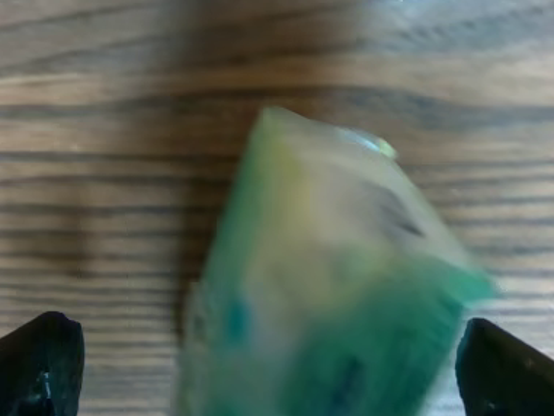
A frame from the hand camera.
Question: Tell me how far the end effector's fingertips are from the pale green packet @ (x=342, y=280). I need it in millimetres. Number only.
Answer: 53

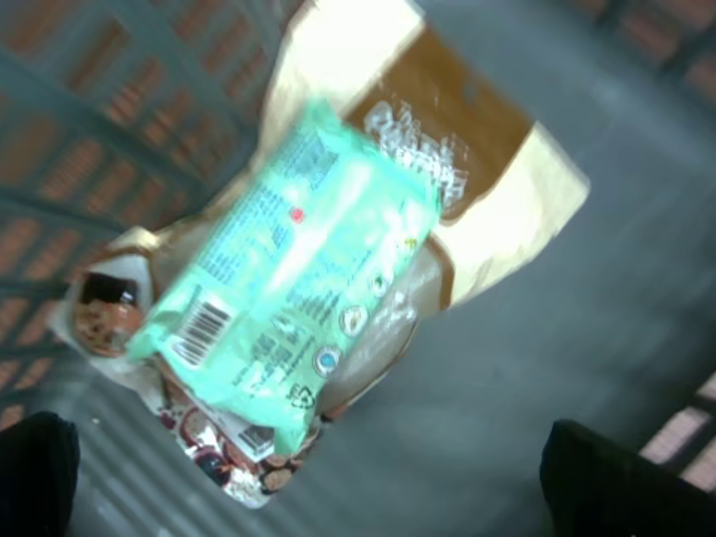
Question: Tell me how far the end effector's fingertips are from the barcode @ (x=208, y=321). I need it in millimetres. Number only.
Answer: 101

